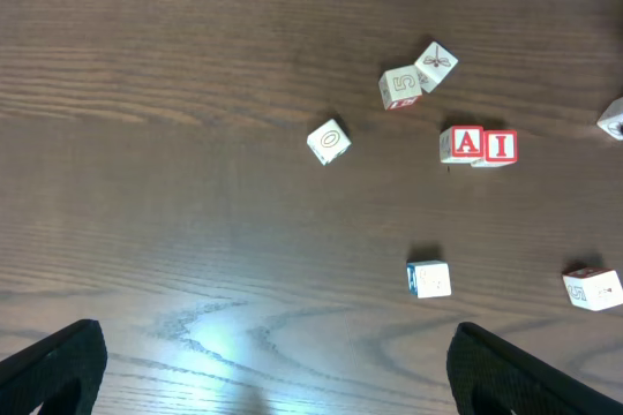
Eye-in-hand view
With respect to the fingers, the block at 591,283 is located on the right.
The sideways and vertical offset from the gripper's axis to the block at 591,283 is 29.0 cm right and 13.7 cm down.
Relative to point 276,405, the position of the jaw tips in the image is higher.
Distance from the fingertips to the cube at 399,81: 32.5 cm.
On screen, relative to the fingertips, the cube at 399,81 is higher.
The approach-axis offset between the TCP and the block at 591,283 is 20.3 cm.
